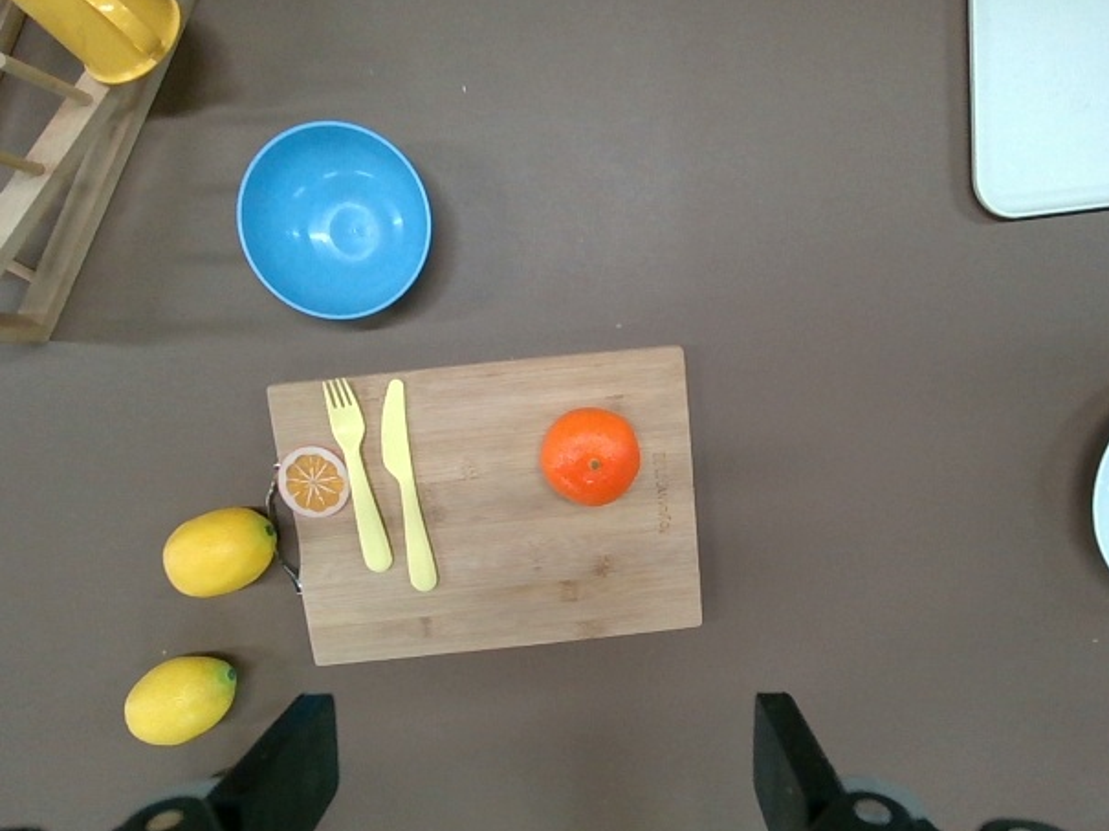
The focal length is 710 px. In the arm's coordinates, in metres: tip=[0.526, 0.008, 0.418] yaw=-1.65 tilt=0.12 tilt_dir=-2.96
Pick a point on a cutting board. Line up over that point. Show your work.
Cutting board: at (539, 569)
Going straight down, the gripper lands at: (562, 423)
Error right in the picture: about -0.024 m
Error up in the picture: about -0.128 m
Picture right, in the arm's axes = (cos(yaw), sin(yaw)) = (cos(-1.65), sin(-1.65)) = (-0.079, -0.997)
Picture up, in the arm's axes = (-sin(yaw), cos(yaw)) = (0.997, -0.079)
Move = error right * picture right + error up * picture up = -0.024 * (-0.079, -0.997) + (-0.128) * (0.997, -0.079) = (-0.126, 0.034) m
Target = tip + move = (0.526, 0.008) + (-0.126, 0.034) = (0.400, 0.042) m
Distance to move = sqrt((-0.126)^2 + 0.034^2) = 0.131 m
Already lined up (within 0.02 m)? 0.131 >= 0.02, so no
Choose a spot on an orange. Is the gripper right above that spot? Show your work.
Orange: at (589, 446)
Going straight down, the gripper lands at: (562, 423)
Error right in the picture: about 0.019 m
Error up in the picture: about -0.015 m
Picture right, in the arm's axes = (cos(yaw), sin(yaw)) = (cos(-1.65), sin(-1.65)) = (-0.079, -0.997)
Picture up, in the arm's axes = (-sin(yaw), cos(yaw)) = (0.997, -0.079)
Move = error right * picture right + error up * picture up = 0.019 * (-0.079, -0.997) + (-0.015) * (0.997, -0.079) = (-0.016, -0.018) m
Target = tip + move = (0.526, 0.008) + (-0.016, -0.018) = (0.510, -0.010) m
Distance to move = sqrt((-0.016)^2 + (-0.018)^2) = 0.024 m
Lined up (within 0.02 m)? 0.024 >= 0.02, so no
